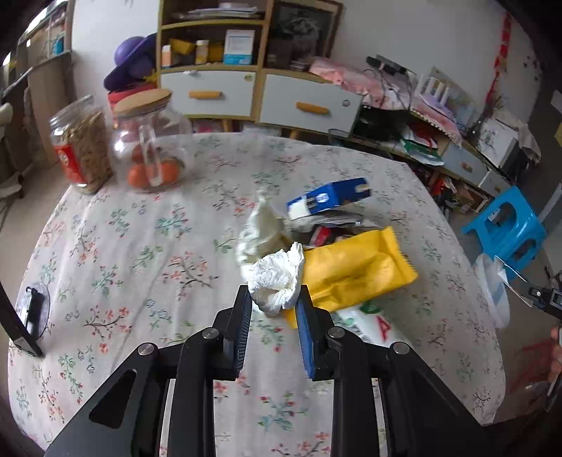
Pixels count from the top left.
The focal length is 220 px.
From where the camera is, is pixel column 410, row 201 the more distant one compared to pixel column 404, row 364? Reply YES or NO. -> YES
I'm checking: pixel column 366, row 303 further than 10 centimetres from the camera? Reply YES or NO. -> YES
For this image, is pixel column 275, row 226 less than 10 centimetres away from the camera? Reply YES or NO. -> NO
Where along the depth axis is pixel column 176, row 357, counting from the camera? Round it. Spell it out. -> six centimetres
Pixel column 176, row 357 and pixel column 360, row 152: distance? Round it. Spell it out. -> forty-seven centimetres
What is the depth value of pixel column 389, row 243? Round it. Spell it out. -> sixteen centimetres
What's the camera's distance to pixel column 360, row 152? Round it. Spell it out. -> forty-one centimetres
